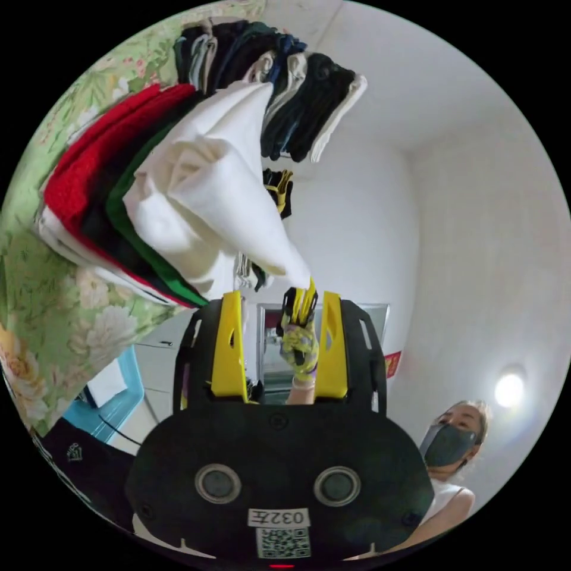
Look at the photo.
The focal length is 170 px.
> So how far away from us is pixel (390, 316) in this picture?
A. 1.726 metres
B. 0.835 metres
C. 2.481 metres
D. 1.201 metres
A
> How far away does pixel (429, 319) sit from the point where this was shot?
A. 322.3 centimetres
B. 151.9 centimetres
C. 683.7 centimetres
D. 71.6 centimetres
B
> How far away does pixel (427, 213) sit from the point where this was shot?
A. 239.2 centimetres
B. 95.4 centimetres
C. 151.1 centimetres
C
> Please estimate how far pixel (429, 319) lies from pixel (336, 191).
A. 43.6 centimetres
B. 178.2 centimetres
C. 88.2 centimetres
B
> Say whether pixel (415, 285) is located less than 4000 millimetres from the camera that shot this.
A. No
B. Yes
B
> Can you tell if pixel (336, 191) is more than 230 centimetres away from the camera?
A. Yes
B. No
B
